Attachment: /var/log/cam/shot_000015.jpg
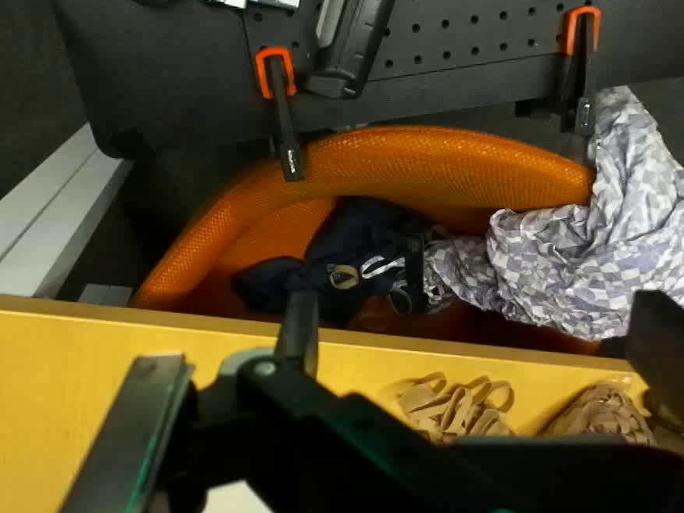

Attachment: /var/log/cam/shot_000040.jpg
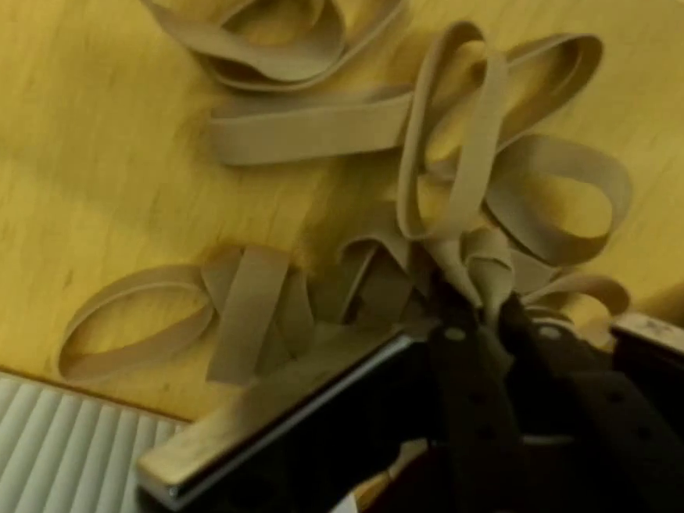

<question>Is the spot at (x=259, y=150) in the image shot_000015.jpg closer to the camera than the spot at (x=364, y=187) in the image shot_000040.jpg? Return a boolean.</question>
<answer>false</answer>
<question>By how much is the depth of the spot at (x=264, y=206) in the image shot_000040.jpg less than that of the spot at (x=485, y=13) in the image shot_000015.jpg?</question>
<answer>13 in</answer>
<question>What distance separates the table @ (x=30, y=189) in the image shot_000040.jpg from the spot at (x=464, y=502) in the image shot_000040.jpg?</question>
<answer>6 in</answer>
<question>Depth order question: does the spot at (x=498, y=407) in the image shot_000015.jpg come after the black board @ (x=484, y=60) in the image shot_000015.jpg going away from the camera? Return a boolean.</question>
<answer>true</answer>
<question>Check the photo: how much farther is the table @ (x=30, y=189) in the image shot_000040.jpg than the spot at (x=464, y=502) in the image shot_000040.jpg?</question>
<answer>4 in</answer>
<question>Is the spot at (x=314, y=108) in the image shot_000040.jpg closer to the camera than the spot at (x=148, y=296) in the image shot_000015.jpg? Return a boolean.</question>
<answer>true</answer>
